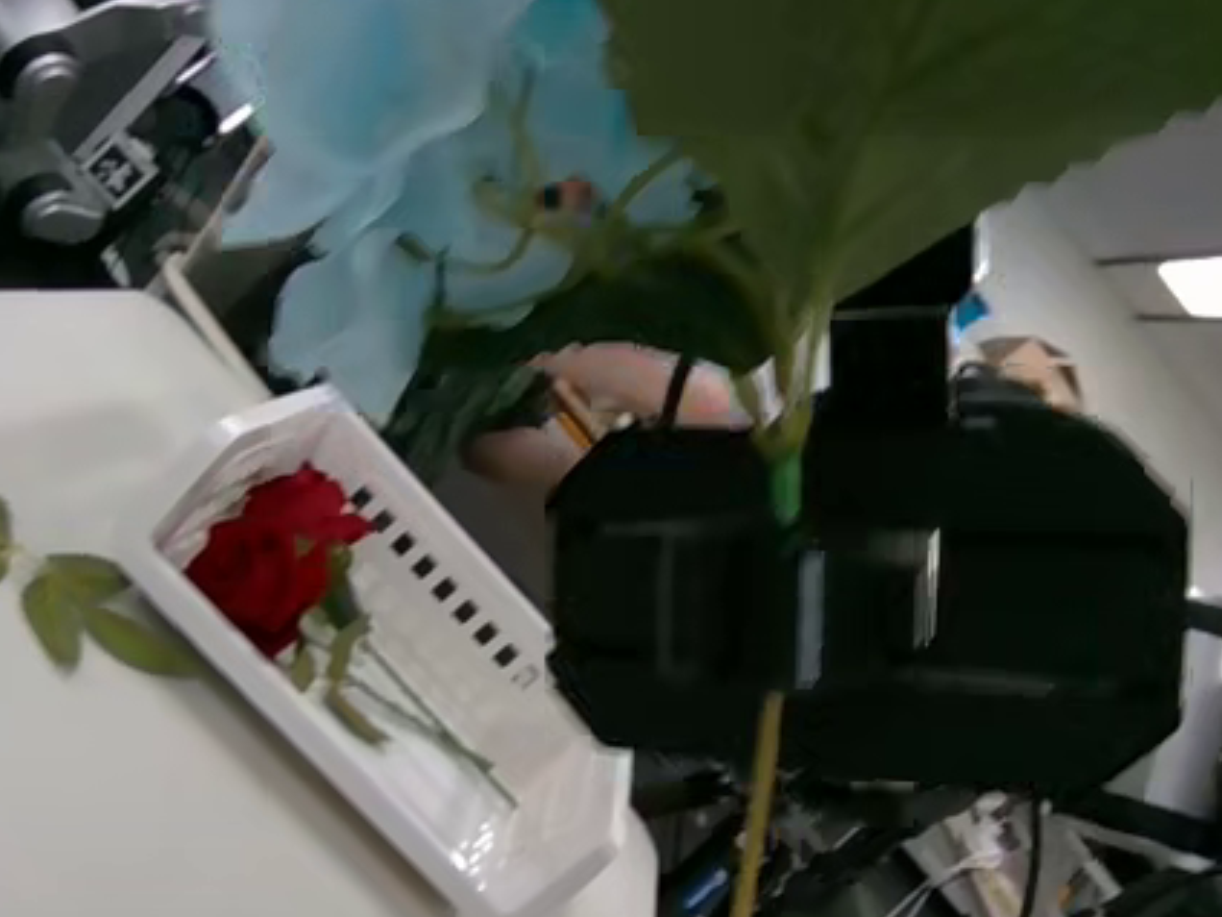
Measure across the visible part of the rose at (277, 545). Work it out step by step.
Actual size ≈ 7.3 cm
Edges: (242, 510), (323, 592)
Size in pixels = sqrt((323 - 242)^2 + (592 - 510)^2) = 115 px
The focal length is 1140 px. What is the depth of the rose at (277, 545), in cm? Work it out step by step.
Depth = focal length * actual size / size in pixels = 1140 * 7.3 / 115 = 72.4 cm
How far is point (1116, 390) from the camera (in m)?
5.067
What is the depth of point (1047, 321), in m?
5.146
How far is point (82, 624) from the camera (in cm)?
62.9
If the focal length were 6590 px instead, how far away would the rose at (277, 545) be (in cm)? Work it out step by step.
Depth = focal length * actual size / size in pixels = 6590 * 7.3 / 115 = 418.3 cm
